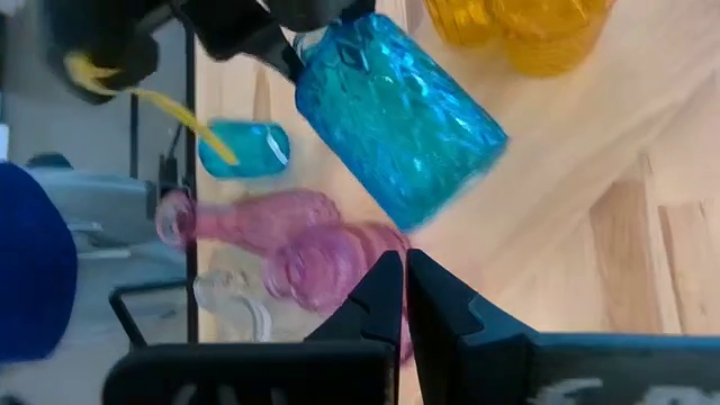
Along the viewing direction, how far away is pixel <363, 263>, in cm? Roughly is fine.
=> Roughly 23 centimetres from the viewpoint.
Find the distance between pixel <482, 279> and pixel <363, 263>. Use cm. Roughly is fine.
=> Around 10 centimetres, point to point.
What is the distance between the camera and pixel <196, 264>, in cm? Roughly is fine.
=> The depth is 48 centimetres.
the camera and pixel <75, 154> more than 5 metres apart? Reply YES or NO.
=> NO
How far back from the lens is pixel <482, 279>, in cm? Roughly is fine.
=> Somewhere near 28 centimetres.
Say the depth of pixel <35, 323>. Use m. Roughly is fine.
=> Around 0.70 metres.
